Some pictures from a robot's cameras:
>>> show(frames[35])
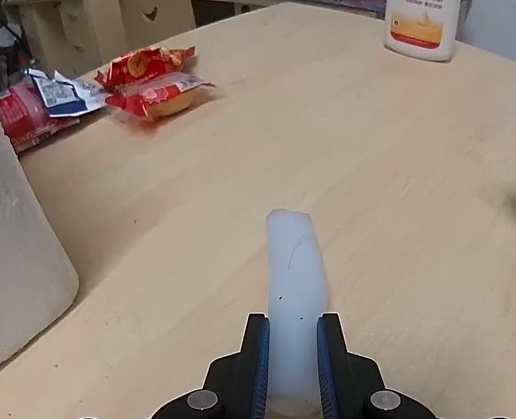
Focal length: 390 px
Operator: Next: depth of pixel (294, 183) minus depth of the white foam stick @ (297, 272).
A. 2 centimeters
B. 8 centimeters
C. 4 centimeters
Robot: B
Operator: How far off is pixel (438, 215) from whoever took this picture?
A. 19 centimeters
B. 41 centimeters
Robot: A
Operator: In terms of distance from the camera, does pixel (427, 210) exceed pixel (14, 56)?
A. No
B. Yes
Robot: A
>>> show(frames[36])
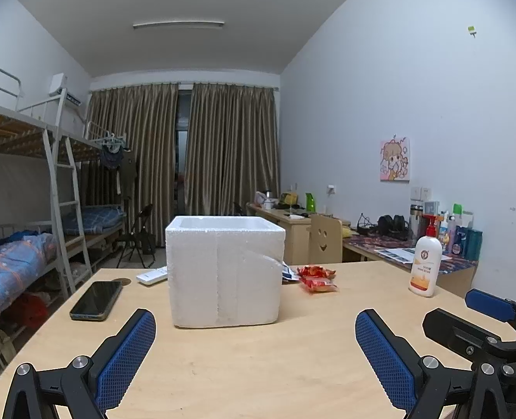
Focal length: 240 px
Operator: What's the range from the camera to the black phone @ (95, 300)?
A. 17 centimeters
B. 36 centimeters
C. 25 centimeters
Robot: B
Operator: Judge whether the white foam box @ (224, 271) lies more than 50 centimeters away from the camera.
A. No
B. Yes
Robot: A
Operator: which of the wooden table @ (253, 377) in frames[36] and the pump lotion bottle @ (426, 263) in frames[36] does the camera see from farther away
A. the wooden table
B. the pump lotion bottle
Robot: B
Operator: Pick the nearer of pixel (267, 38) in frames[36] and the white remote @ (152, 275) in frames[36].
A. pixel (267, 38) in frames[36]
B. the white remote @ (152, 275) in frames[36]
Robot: B
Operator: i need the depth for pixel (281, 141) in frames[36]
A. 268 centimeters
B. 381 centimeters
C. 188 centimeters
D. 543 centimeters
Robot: B
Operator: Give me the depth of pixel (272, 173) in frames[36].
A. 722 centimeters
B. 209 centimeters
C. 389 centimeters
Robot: C
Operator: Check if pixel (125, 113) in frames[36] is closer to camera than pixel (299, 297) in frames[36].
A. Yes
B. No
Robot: B
